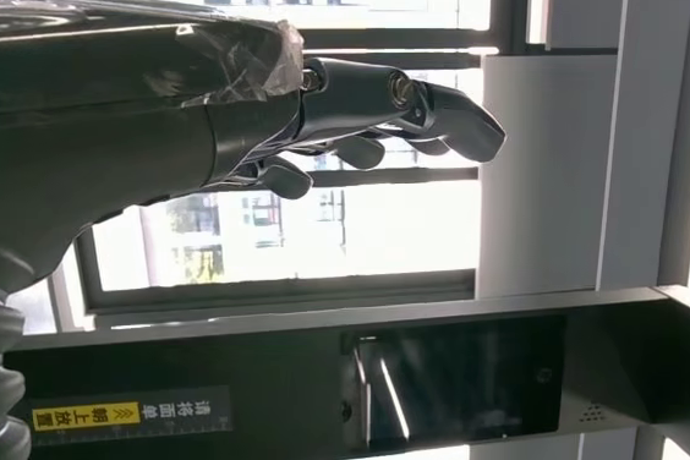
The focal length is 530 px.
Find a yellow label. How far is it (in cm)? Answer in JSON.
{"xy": [102, 414], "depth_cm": 50.5}
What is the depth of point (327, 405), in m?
0.52
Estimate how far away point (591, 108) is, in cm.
272.3
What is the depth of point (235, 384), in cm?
50.9
